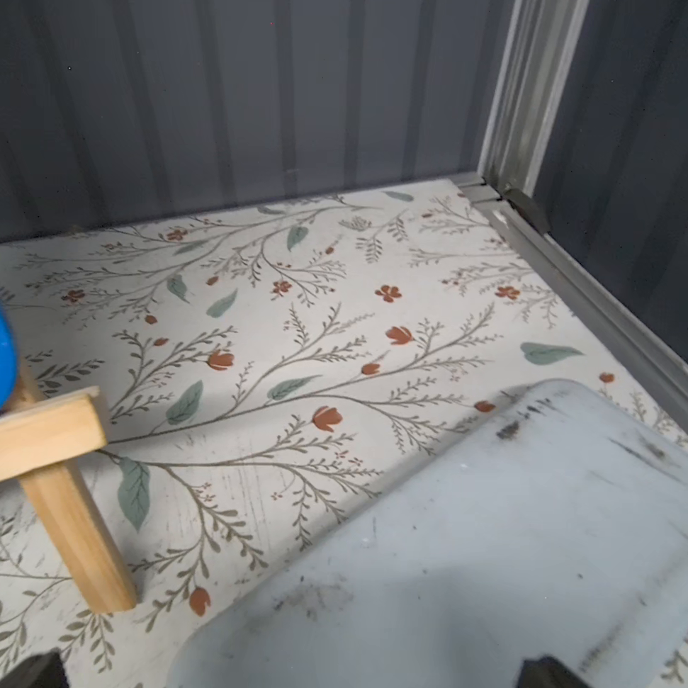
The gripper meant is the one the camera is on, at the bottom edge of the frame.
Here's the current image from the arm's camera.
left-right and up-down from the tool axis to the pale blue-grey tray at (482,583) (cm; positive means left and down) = [-5.9, 2.8]
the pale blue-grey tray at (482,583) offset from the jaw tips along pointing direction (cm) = 5.3
